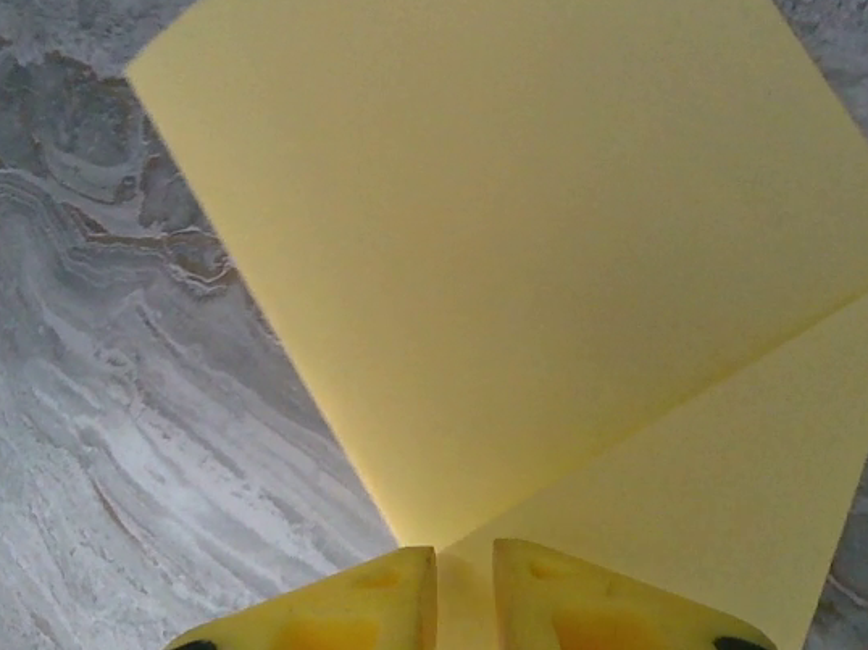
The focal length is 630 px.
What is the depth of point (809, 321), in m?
0.094
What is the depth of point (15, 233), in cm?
19.2
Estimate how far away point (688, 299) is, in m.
0.098
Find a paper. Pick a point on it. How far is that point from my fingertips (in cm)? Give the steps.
Where the fingertips would meet: at (465, 573), depth: about 9.3 cm
Paper: at (541, 200), depth: about 10.3 cm
Ahead = object depth - fingertip depth = 10.3 - 9.3 = 1.0 cm
Right of the fingertips: about 1.2 cm
Down from the fingertips: about -5.7 cm
Distance = sqrt(ahead^2 + right^2 + down^2) = sqrt(1.0^2 + 1.2^2 + (-5.7)^2) = 5.9 cm
